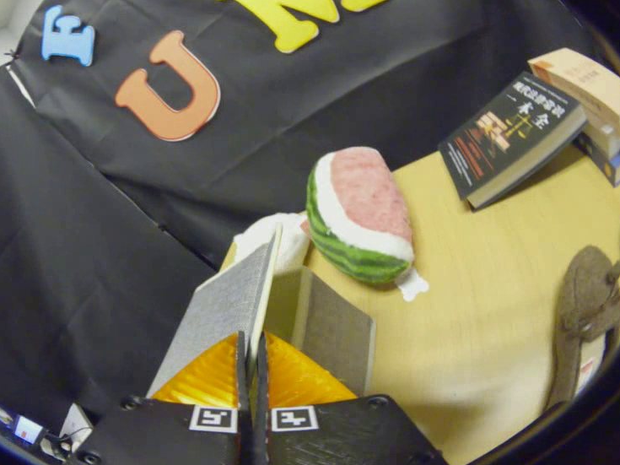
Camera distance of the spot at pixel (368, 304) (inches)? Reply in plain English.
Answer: I'd estimate 15.7 inches.
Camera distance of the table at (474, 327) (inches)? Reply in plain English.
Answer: I'd estimate 10.5 inches.
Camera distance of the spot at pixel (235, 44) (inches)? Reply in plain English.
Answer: I'd estimate 19.0 inches.
